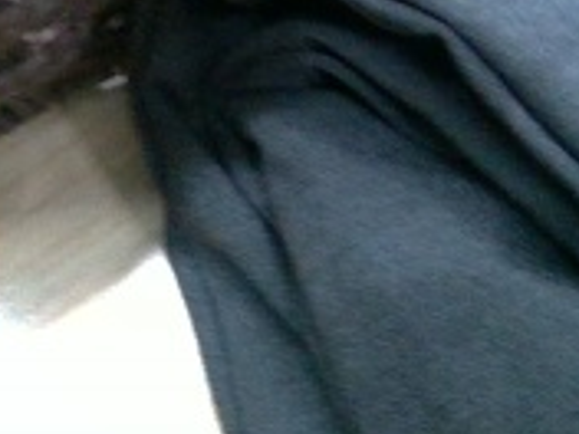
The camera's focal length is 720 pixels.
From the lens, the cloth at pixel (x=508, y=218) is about 100 millimetres away.
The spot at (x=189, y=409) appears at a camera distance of 118 millimetres.
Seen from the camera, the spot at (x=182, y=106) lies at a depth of 126 millimetres.
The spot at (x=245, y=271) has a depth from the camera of 121 millimetres.
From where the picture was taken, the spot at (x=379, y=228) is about 107 millimetres away.
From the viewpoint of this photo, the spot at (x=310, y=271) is 116 millimetres away.
